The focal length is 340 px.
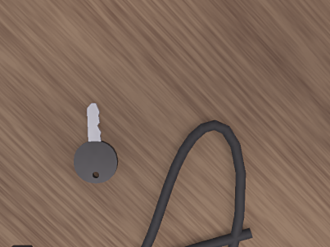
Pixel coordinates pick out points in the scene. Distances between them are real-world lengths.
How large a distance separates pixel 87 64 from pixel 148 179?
0.07 meters

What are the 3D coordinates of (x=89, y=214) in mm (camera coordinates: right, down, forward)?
(-45, 54, 206)

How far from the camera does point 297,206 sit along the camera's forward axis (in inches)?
7.89

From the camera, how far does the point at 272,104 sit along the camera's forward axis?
0.19 metres

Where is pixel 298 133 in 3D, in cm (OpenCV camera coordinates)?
(7.8, 0.6, 19.5)

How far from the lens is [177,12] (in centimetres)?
19.0

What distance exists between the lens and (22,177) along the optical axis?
205mm

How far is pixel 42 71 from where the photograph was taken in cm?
19.6

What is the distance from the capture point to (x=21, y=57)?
0.20 metres

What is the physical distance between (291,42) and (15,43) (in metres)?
0.15

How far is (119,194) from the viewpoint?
0.20 m

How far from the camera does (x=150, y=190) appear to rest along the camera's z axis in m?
0.20

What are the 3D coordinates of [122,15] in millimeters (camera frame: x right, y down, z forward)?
(-24, -60, 191)

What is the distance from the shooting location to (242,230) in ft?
0.66
